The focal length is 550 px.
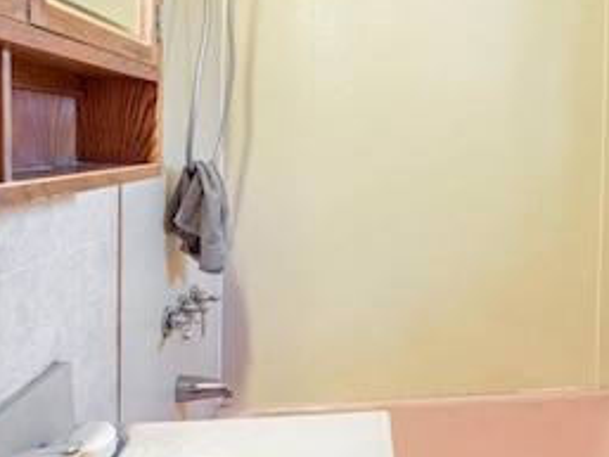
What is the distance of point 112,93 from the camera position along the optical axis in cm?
97

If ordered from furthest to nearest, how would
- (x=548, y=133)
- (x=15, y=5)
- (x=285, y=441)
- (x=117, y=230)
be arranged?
(x=548, y=133) > (x=117, y=230) > (x=285, y=441) > (x=15, y=5)

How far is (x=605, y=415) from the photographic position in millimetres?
1797

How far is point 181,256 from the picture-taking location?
1598 millimetres

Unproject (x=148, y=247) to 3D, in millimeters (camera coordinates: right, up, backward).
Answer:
(-312, -27, -1407)

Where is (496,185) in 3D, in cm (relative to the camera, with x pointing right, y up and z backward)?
(66, 14, -180)

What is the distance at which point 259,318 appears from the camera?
1.96m

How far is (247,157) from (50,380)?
0.99 metres

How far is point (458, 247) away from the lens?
6.05 feet

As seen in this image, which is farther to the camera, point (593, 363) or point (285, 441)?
point (593, 363)

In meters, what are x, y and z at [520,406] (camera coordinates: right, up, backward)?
(0.74, -0.60, -1.83)

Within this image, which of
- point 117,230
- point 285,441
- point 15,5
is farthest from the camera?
point 117,230

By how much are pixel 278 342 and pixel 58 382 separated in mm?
991

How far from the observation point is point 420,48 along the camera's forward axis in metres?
1.75

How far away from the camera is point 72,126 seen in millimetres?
977

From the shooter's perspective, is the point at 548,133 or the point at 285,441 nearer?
the point at 285,441

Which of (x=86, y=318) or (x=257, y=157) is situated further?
(x=257, y=157)

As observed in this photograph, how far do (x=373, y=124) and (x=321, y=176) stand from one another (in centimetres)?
24

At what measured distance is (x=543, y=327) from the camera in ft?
6.06

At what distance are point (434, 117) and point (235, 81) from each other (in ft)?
2.11

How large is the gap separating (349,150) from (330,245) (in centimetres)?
32

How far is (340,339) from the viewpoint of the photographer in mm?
1940

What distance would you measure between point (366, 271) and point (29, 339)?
1.09 m
